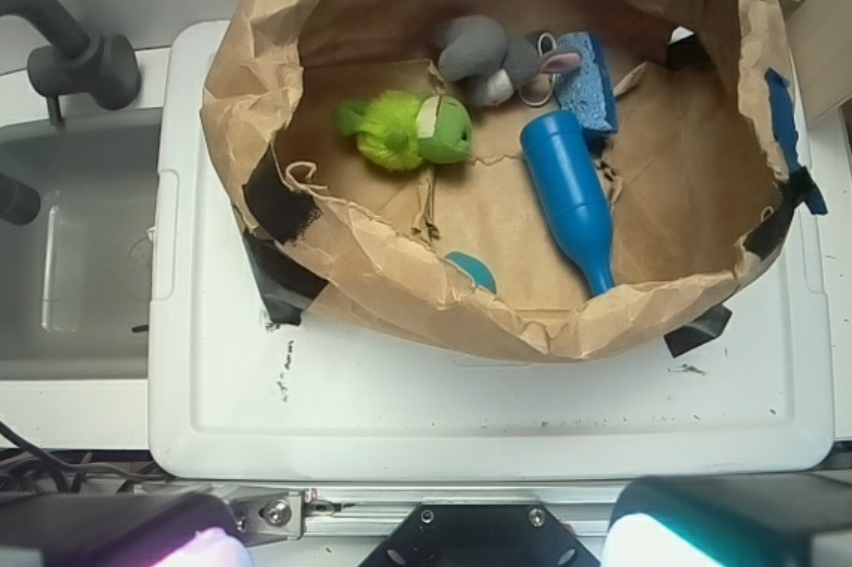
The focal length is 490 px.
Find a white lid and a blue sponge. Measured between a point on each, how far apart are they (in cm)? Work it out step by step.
White lid: pixel (477, 409), depth ≈ 27.5 cm
Blue sponge: pixel (586, 78), depth ≈ 26.1 cm
Gap across the image ≈ 19.2 cm
Depth gap = 27.5 - 26.1 = 1.4 cm
Distance = √(gap across the image² + depth gap²) = √(19.2² + 1.4²) = 19.3 cm
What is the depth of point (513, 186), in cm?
28.3
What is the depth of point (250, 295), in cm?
28.5
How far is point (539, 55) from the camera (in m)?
0.265
